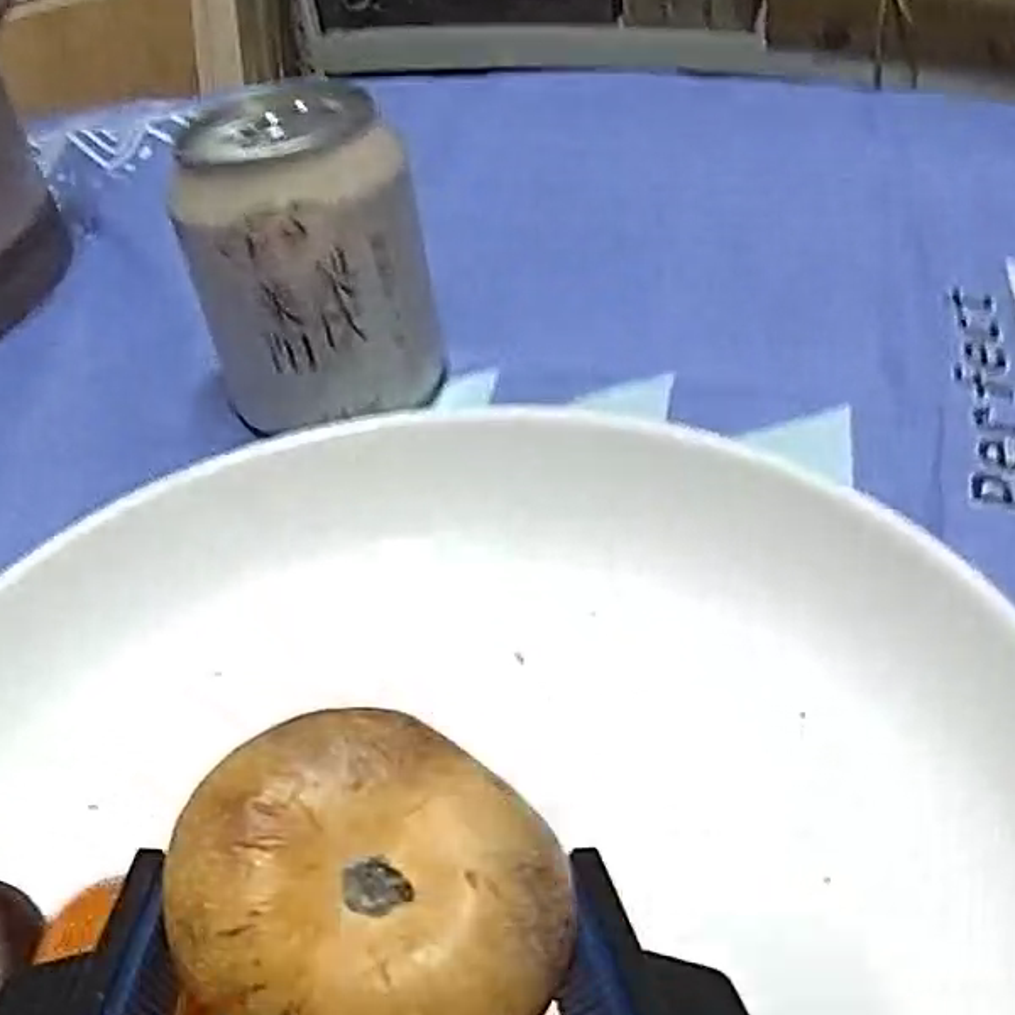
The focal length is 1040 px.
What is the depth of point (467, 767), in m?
0.11
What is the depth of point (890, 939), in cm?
16.1
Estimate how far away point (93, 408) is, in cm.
32.8
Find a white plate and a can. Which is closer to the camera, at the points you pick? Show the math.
White plate: pixel (844, 787), depth ≈ 18.1 cm
Can: pixel (290, 183), depth ≈ 23.6 cm
Comparison: 18.1 < 23.6
Answer: white plate
